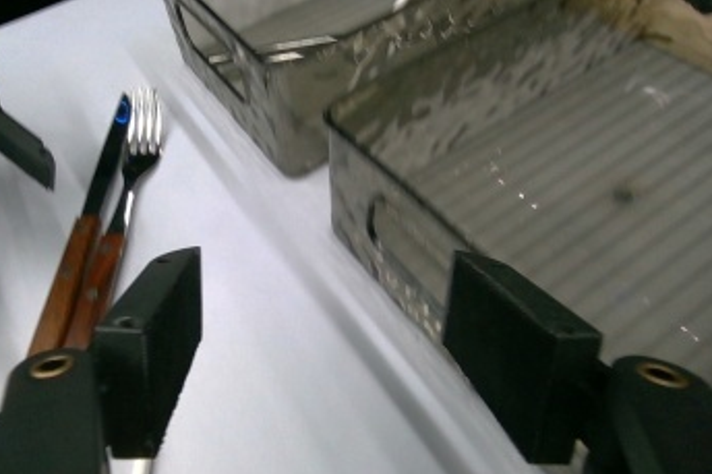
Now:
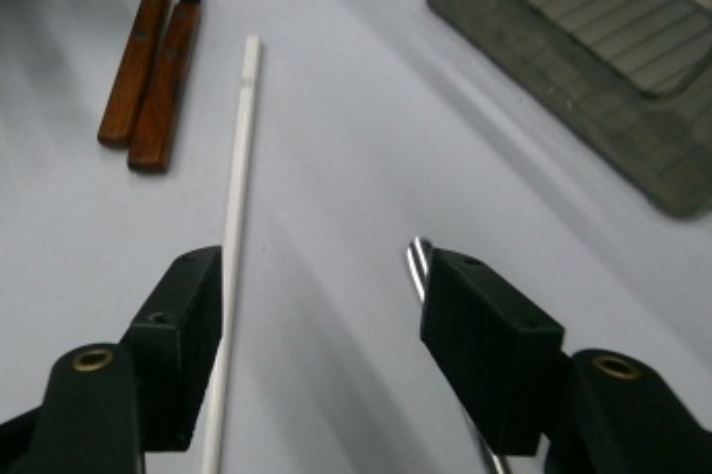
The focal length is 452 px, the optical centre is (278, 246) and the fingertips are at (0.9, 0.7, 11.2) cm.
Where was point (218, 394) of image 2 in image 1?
out of view
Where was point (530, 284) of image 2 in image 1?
out of view
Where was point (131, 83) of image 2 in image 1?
[54, 325]
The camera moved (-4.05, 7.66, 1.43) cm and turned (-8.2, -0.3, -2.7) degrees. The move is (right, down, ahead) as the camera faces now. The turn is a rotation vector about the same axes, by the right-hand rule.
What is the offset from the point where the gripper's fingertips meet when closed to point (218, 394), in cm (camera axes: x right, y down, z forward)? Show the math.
Same point in image 1: out of view, so can't triangulate
Depth ~ 15.1 cm
Right of the camera = (x - centre x) * depth / focal length = (218 - 278) * 15.1 / 452 = -2.0 cm
Down from the camera = (y - centre y) * depth / focal length = (394 - 246) * 15.1 / 452 = 4.9 cm
Offset = (right, down, depth) - fingertips = (-2.0, 4.9, 15.1) - (0.9, 0.7, 11.2) = (-2.9, 4.2, 3.9) cm
Between the fingers? no
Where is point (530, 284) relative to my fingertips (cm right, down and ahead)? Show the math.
Same point in image 1: out of view, so can't triangulate
Depth ~ 15.6 cm
Right of the camera = (x - centre x) * depth / focal length = (530 - 278) * 15.6 / 452 = 8.7 cm
Down from the camera = (y - centre y) * depth / focal length = (284 - 246) * 15.6 / 452 = 1.3 cm
Offset = (right, down, depth) - fingertips = (8.7, 1.3, 15.6) - (0.9, 0.7, 11.2) = (7.8, 0.6, 4.4) cm
Between the fingers? no
